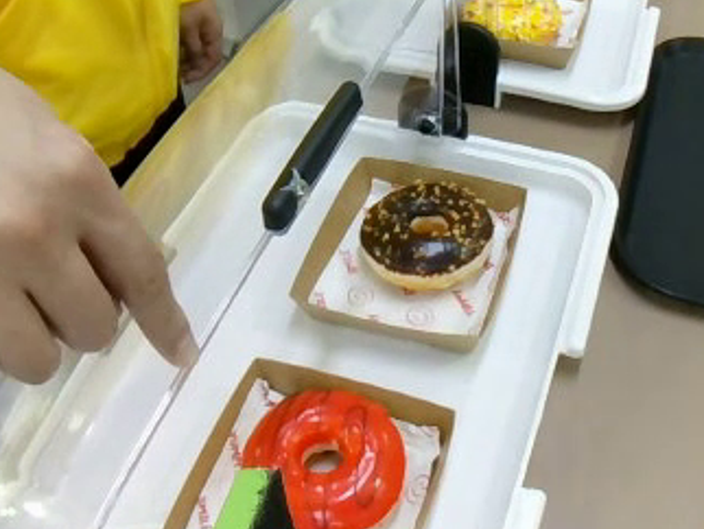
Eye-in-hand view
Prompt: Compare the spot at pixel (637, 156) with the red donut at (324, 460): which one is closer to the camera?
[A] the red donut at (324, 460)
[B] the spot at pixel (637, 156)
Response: A

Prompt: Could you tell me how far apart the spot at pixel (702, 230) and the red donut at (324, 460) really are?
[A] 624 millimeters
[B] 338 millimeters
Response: B

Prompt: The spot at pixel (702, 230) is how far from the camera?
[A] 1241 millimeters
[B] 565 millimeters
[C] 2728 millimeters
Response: B

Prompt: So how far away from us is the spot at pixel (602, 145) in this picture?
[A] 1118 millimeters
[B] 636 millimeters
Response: B

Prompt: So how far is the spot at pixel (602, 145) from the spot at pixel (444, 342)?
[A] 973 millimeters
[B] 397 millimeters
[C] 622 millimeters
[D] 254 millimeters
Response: D

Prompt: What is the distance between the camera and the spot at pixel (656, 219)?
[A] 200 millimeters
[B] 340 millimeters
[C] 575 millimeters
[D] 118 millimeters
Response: C

